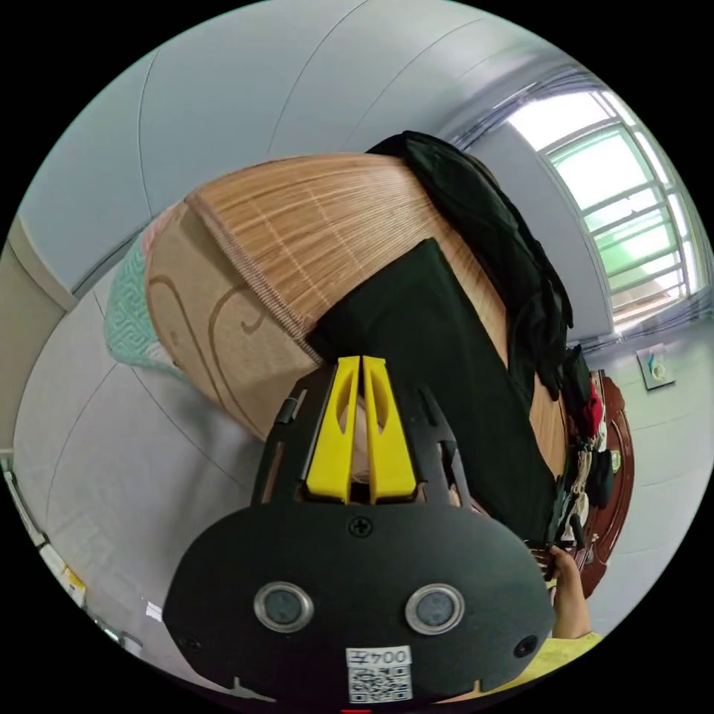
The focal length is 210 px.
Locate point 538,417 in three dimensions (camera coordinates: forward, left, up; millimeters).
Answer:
(572, -646, -196)

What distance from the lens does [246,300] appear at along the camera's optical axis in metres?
0.190

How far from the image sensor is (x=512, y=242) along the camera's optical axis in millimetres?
436

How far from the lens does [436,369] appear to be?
11.39 inches

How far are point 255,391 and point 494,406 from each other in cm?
42.1

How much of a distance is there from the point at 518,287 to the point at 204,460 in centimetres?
120.9

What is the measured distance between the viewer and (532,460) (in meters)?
0.448

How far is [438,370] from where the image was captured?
0.291 metres

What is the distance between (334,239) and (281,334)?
0.134 meters

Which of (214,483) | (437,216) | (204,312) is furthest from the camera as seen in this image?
(214,483)

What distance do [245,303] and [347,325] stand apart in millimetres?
108

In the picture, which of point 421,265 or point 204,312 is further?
point 421,265

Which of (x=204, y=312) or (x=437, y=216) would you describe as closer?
(x=204, y=312)

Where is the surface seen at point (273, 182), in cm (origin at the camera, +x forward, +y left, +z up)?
(17.6, 9.7, 20.6)

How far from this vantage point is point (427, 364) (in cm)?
28.0

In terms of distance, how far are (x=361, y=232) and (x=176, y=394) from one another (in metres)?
0.822

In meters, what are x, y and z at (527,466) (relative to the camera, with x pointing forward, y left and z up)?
(0.425, -0.468, -0.287)

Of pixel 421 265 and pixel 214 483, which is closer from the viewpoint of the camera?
pixel 421 265

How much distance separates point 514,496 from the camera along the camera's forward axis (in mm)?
369

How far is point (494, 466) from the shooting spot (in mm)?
339

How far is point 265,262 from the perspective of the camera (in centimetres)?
17.7

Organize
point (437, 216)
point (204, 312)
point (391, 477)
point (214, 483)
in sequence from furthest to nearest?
point (214, 483), point (437, 216), point (204, 312), point (391, 477)

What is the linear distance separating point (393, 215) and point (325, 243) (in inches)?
6.82
